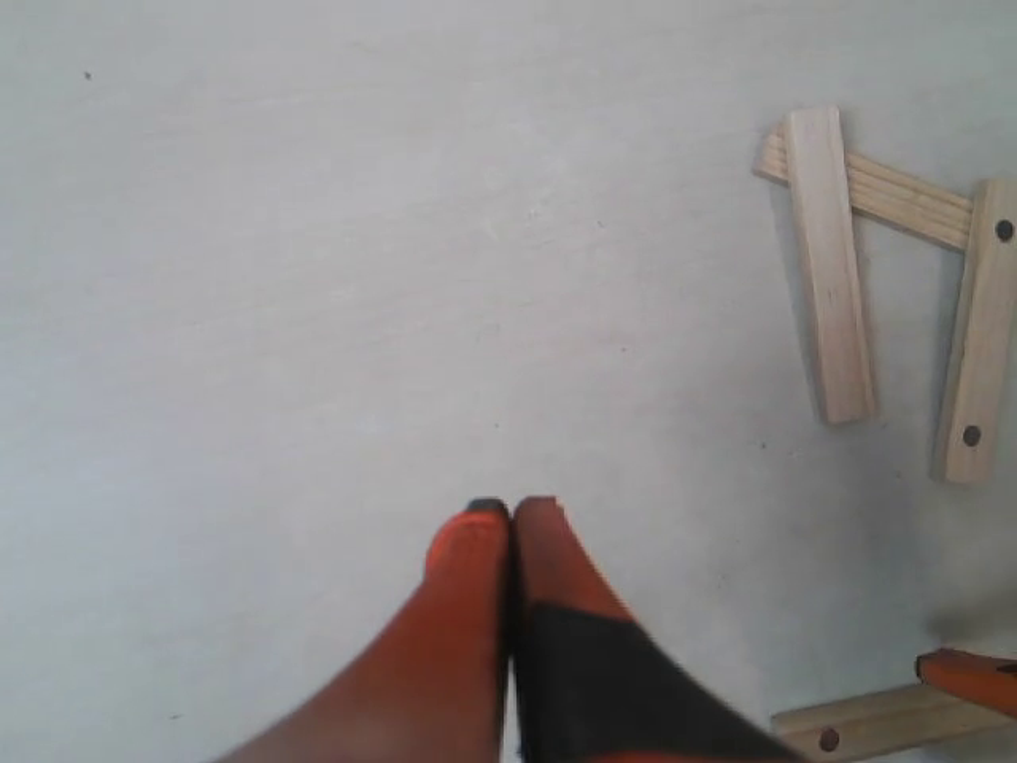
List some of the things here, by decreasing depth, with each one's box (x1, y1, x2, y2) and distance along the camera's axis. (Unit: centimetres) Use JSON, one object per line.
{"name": "wooden plank", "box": [755, 127, 973, 253], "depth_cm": 29.2}
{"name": "wooden plank", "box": [936, 180, 1017, 483], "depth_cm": 28.9}
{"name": "wooden plank", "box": [785, 107, 876, 424], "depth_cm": 28.0}
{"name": "wooden plank", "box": [772, 685, 1014, 763], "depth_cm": 26.8}

